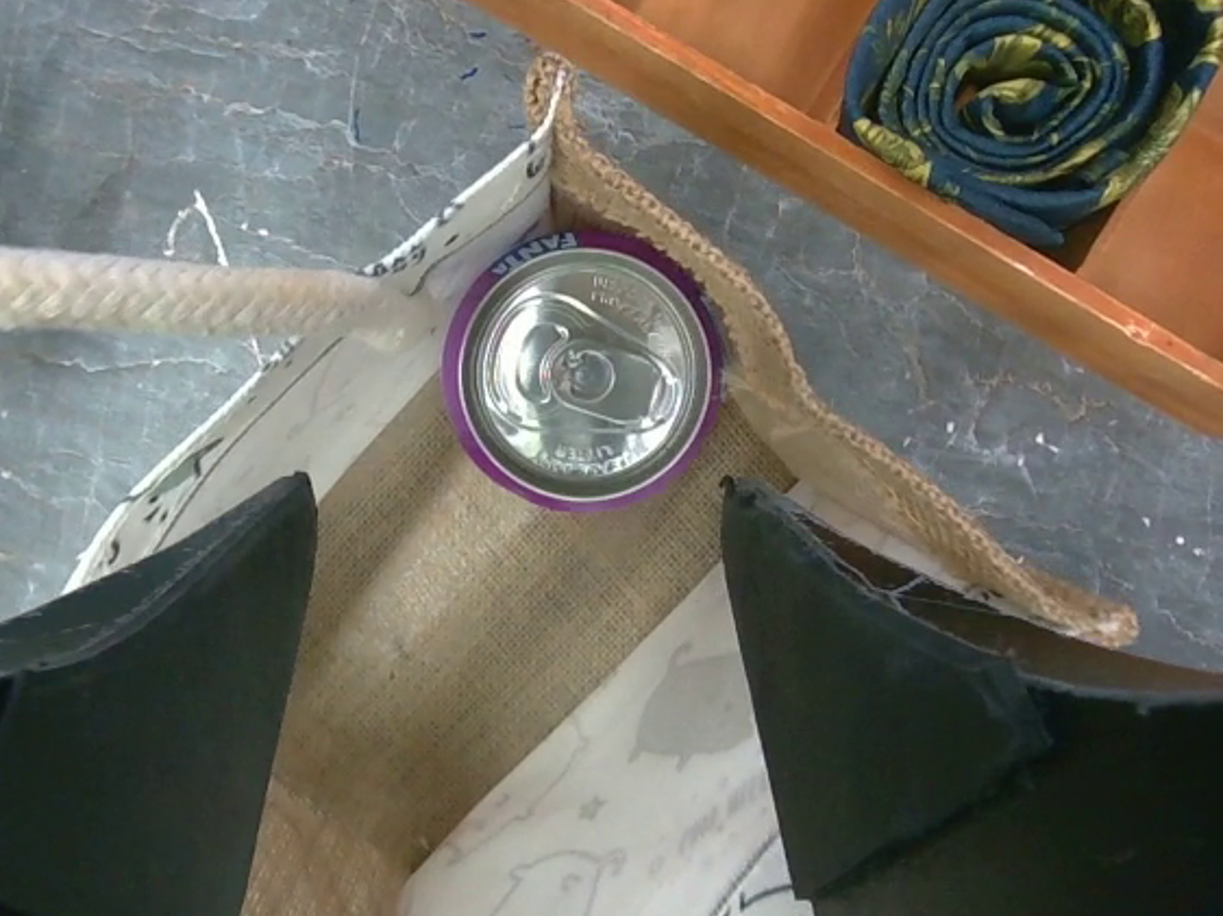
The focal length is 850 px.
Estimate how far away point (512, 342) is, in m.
0.181
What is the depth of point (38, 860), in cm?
6.7
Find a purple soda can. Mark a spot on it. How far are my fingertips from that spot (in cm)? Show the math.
Where the fingertips would meet: at (516, 505), depth ≈ 14.9 cm
Purple soda can: at (582, 364), depth ≈ 18.0 cm
Forward = object depth − fingertip depth = 18.0 − 14.9 = 3.1 cm
Right of the fingertips ≈ 1.4 cm
Down from the fingertips ≈ -2.6 cm
Straight-line distance = √(forward² + right² + down²) = √(3.1² + 1.4² + (-2.6)²) = 4.3 cm
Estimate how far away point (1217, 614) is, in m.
0.292
